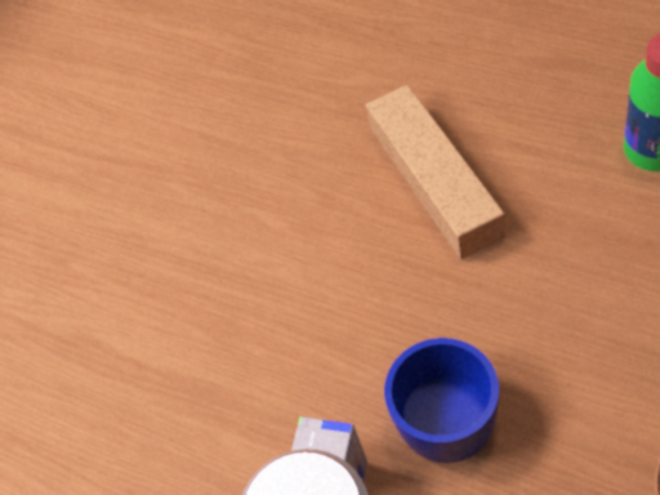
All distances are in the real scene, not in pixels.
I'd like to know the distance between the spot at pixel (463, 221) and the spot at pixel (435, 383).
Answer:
Approx. 0.11 meters.
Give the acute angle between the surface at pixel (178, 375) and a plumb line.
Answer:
Approx. 90 deg.
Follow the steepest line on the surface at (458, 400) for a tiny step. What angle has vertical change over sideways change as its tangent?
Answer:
Approx. 0 deg.
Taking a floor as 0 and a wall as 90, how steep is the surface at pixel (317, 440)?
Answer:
Approx. 0 deg.
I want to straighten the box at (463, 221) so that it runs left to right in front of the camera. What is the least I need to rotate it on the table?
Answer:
Approx. 65 deg.
